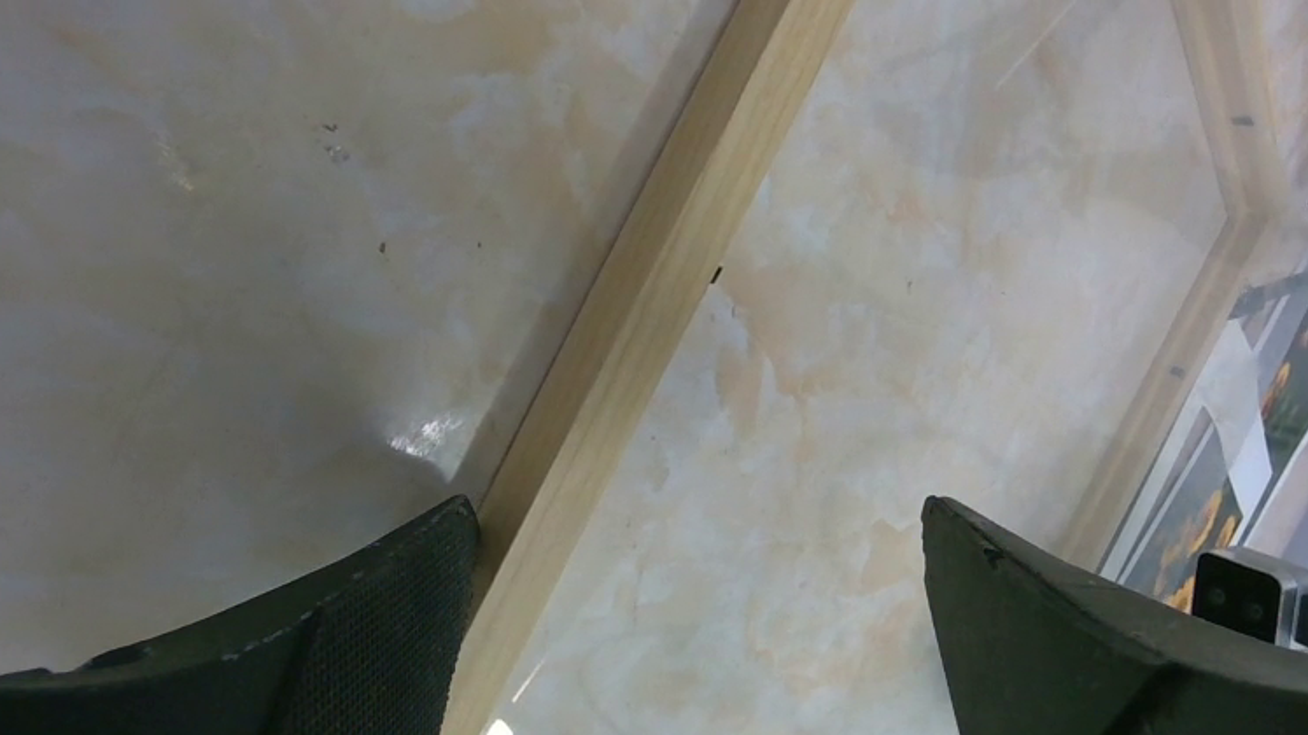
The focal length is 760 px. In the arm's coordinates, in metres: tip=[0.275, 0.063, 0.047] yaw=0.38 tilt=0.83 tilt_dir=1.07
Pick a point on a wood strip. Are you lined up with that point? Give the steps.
Wood strip: pixel (561, 459)
Spot straight below the gripper: (619, 470)
Gap right in the image: about -0.016 m
Gap up in the image: about 0.009 m
Image right, in the arm's axes = (cos(yaw), sin(yaw)) = (cos(0.38), sin(0.38)) = (0.929, 0.371)
Image up, in the arm's axes = (-sin(yaw), cos(yaw)) = (-0.371, 0.929)
Move = gap right * image right + gap up * image up = -0.016 * (0.929, 0.371) + 0.009 * (-0.371, 0.929) = (-0.018, 0.002) m
Goal = tip + move = (0.275, 0.063) + (-0.018, 0.002) = (0.257, 0.065) m
Length of the move = sqrt((-0.018)^2 + 0.002^2) = 0.018 m
Lined up (within 0.02 m)? 0.018 < 0.02, so yes
